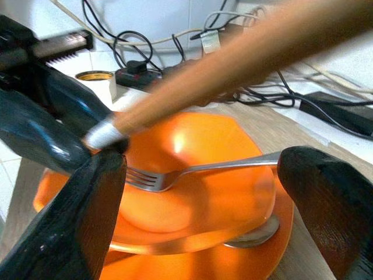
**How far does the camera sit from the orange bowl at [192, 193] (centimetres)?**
23.5 cm

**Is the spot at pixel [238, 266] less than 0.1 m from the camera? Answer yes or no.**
No

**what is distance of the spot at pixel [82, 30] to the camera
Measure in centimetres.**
14.9 cm

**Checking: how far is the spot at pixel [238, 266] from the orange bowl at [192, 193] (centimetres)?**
8.1 cm

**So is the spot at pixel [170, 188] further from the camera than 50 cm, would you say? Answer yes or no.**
No

